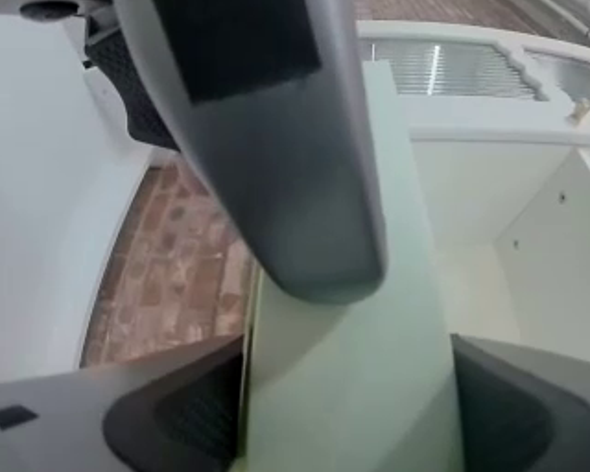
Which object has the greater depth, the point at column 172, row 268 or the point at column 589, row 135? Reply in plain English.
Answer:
Seen from the camera, of the point at column 172, row 268 and the point at column 589, row 135 the further one is the point at column 172, row 268.
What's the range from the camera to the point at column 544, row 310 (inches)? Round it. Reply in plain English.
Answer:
From the viewpoint of this photo, the point at column 544, row 310 is 11 in away.
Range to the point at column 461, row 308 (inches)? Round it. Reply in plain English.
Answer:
Relative to the camera, the point at column 461, row 308 sits at a depth of 15 in.
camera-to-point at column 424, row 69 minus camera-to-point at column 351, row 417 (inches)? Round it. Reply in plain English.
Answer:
The depth of the point at column 424, row 69 exceeds that of the point at column 351, row 417 by 9 in.
